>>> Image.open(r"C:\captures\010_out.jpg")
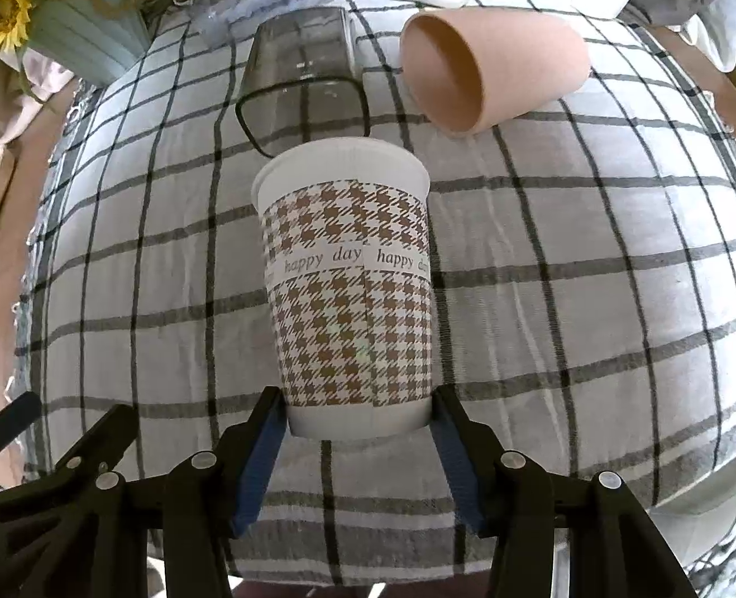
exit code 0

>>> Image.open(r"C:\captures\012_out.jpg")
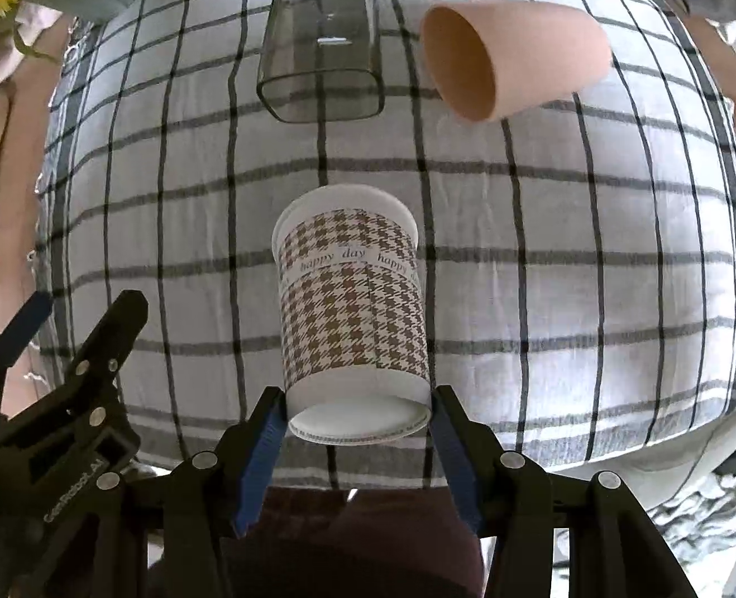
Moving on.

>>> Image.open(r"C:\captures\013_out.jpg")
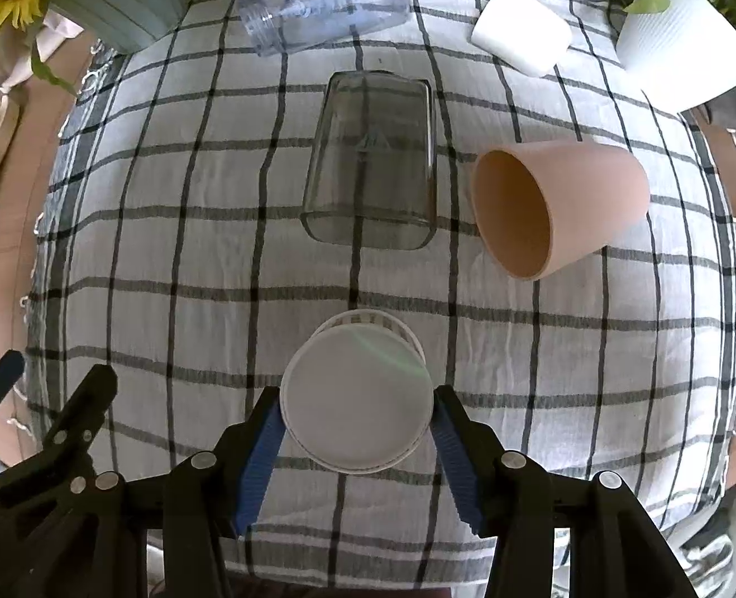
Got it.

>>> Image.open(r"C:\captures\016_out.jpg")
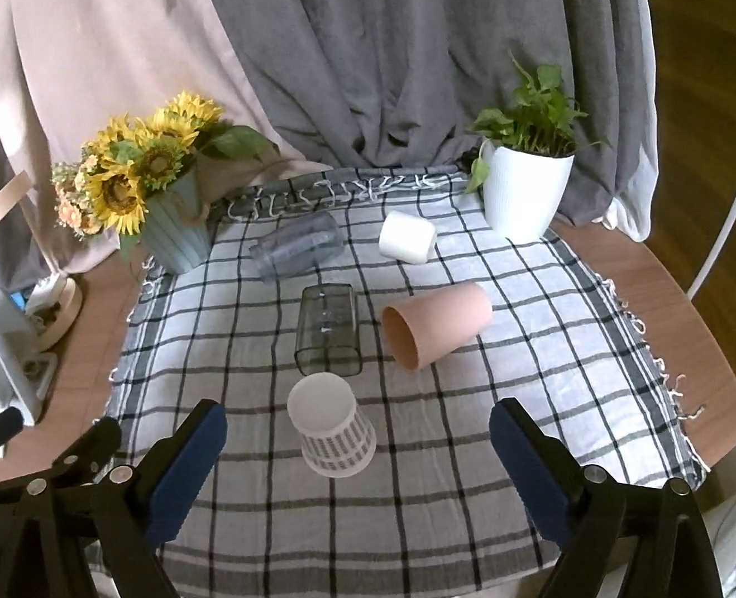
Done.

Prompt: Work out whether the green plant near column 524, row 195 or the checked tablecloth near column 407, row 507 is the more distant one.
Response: The green plant.

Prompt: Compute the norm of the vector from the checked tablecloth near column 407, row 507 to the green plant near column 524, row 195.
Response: ~41.6cm.

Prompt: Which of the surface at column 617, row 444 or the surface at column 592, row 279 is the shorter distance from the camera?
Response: The surface at column 617, row 444.

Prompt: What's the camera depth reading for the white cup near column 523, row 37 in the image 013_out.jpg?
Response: ~17.9cm.

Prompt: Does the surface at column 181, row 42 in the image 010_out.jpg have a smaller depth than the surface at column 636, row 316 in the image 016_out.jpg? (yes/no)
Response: Yes.

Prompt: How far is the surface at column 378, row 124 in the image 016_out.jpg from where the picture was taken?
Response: ~53.2cm.

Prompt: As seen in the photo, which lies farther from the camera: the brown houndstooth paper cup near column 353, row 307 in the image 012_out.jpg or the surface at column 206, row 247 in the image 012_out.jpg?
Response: The surface at column 206, row 247 in the image 012_out.jpg.

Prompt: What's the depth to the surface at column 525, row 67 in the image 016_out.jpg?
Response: ~40.9cm.

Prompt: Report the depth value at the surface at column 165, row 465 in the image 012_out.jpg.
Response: ~21.7cm.

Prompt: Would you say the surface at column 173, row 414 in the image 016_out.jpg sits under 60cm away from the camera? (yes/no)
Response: Yes.

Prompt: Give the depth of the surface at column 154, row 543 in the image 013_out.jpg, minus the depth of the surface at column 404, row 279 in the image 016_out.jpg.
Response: -27.9cm.

